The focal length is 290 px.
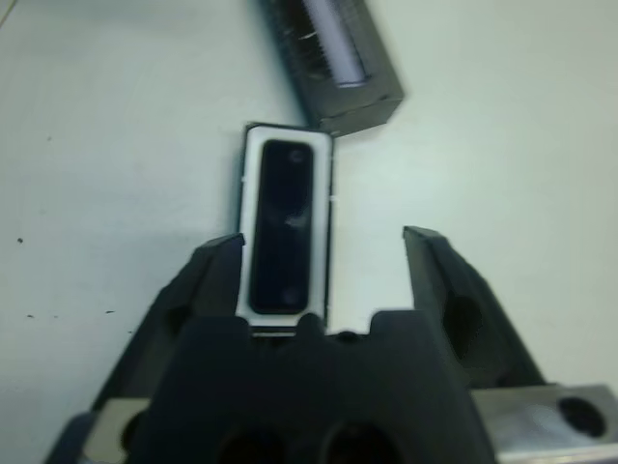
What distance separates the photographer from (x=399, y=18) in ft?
0.646

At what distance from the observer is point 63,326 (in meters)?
0.139

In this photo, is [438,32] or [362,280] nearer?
[362,280]

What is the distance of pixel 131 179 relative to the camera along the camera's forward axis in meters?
0.154

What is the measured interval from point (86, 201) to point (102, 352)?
3.06 inches

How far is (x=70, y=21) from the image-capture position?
0.160 meters

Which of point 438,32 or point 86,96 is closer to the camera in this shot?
point 86,96

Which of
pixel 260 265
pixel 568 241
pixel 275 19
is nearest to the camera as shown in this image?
pixel 260 265

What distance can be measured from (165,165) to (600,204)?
29.5 centimetres

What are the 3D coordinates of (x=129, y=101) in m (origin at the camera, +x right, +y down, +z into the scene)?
(-0.106, -0.083, 0.160)

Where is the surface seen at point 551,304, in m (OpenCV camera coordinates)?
(0.153, 0.037, 0.187)

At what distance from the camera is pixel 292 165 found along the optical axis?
14.8 centimetres

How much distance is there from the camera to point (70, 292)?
141 mm

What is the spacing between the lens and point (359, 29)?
0.528 feet

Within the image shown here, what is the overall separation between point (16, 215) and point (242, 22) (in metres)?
0.167

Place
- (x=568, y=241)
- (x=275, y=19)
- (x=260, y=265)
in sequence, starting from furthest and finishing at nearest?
(x=568, y=241) > (x=275, y=19) > (x=260, y=265)

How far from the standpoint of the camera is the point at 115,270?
14.6cm

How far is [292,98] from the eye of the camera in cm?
17.6

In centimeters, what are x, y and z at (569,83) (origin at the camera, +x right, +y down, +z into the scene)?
(19.5, -12.8, 21.7)

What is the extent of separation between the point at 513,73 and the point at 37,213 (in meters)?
0.314

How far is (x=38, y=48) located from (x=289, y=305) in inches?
8.06

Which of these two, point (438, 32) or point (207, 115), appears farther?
point (438, 32)

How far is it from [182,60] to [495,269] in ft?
0.757
